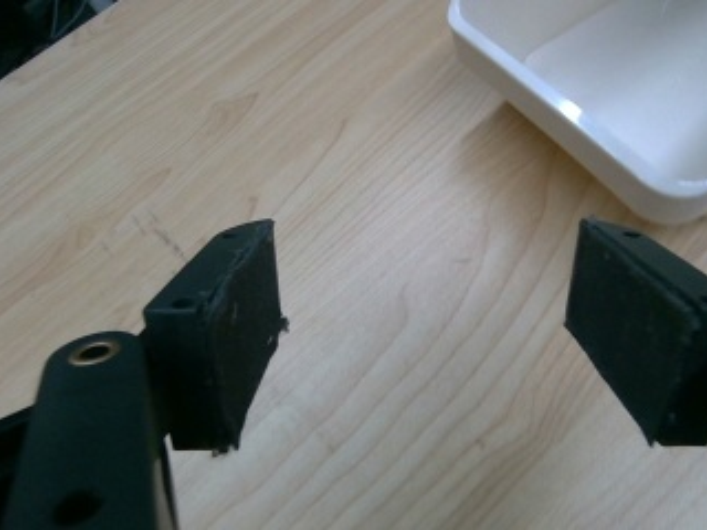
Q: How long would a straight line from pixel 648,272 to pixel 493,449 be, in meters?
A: 0.113
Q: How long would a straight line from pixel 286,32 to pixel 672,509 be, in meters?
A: 0.321
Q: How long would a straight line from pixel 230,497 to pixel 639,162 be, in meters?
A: 0.196
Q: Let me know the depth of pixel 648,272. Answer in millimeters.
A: 79
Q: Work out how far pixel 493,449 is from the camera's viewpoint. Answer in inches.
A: 6.7
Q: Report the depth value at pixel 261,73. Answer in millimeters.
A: 301
